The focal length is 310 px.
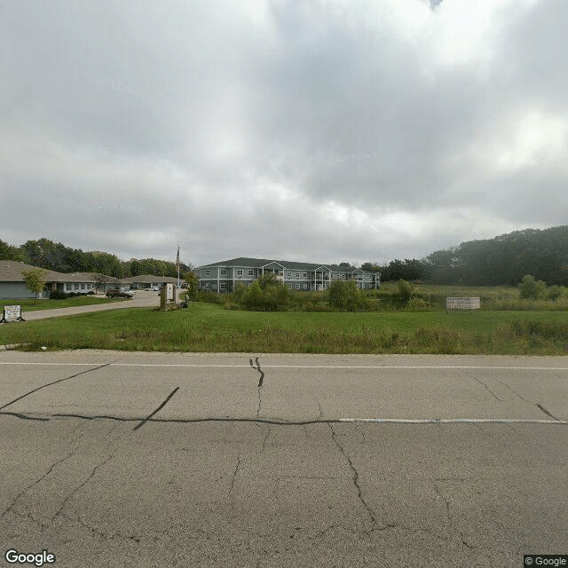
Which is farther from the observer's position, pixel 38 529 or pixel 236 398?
pixel 236 398

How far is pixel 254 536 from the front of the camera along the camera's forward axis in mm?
2477

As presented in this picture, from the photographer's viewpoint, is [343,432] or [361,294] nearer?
[343,432]

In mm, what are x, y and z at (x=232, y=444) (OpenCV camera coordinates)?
(-672, 2075, 3951)

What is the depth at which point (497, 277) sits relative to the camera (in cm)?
2506

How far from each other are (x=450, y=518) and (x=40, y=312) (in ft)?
98.9

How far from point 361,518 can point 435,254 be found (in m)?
23.9

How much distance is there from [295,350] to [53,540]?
859cm

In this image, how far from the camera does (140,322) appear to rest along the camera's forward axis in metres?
18.5

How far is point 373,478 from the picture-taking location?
10.6 feet

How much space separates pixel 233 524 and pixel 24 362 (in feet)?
29.5

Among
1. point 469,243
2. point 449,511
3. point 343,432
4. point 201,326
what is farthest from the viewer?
point 469,243

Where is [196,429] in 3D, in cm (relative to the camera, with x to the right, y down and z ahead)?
(-125, 208, 435)

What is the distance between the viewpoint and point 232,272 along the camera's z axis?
71688mm

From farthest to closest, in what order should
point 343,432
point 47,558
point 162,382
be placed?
point 162,382 → point 343,432 → point 47,558

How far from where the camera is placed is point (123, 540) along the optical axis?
2424mm

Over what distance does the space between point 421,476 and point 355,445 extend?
0.85 m

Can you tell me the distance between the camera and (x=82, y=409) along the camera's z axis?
505 cm

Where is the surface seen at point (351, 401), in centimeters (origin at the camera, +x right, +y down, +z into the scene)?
(124, 215, 558)

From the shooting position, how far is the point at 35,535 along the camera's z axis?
96.0 inches

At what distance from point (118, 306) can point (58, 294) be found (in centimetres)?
1707

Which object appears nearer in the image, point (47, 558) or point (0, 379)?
point (47, 558)

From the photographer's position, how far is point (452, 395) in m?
5.95
